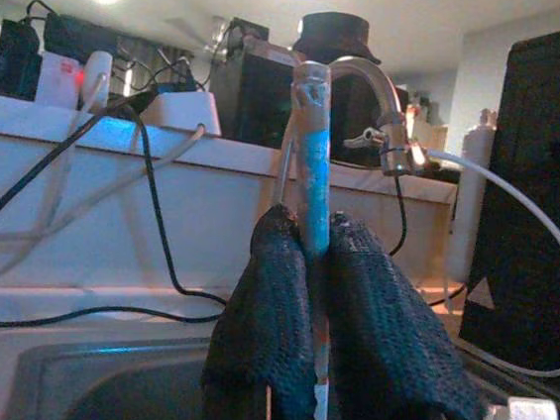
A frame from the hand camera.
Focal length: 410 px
the spot at pixel x=324, y=17 depth estimate (m):
0.723
the spot at pixel x=326, y=86 depth estimate (m):
0.085
the spot at pixel x=198, y=192 depth estimate (m):
0.495
the spot at pixel x=140, y=271 depth estimate (m):
0.490
the spot at pixel x=547, y=220 depth estimate (m):
0.415
the spot at pixel x=236, y=200 depth estimate (m):
0.521
